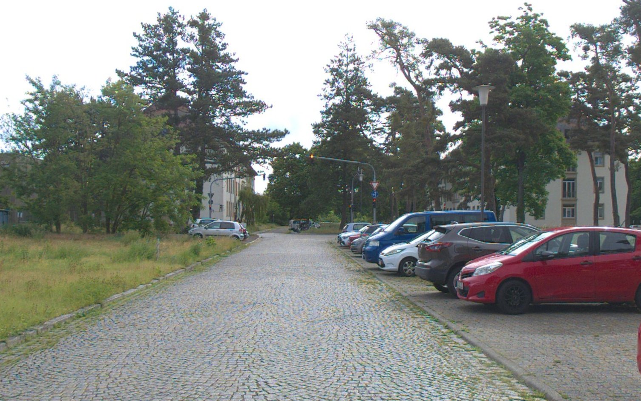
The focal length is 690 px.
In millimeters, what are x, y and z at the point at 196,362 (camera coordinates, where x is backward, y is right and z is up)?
(-7375, -1334, -1671)

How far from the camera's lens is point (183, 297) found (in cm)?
1426

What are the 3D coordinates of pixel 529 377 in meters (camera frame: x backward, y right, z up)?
(-7.28, 2.22, -1.79)

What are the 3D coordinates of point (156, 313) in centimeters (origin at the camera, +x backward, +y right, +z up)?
(-1172, -281, -185)

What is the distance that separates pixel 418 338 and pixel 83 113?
38.3 m

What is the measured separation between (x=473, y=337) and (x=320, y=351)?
2.64m

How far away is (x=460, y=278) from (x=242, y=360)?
21.2 ft

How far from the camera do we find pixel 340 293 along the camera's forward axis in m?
14.8

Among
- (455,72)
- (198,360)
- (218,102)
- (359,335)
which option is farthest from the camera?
(218,102)

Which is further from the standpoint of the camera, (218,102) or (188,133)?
(218,102)

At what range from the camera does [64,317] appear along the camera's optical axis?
10965 mm

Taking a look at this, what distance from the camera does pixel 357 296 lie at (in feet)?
48.0

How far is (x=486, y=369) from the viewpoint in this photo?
7.72 m

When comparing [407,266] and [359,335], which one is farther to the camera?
[407,266]

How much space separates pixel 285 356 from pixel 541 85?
56743mm

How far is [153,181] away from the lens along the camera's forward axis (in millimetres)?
46804

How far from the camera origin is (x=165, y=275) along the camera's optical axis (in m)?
19.3

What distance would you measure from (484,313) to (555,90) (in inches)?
1950

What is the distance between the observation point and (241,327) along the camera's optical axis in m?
10.0

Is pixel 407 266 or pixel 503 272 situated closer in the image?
pixel 503 272

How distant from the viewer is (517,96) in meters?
56.0

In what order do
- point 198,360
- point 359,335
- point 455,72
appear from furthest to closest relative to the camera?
1. point 455,72
2. point 359,335
3. point 198,360

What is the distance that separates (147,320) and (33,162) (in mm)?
35513
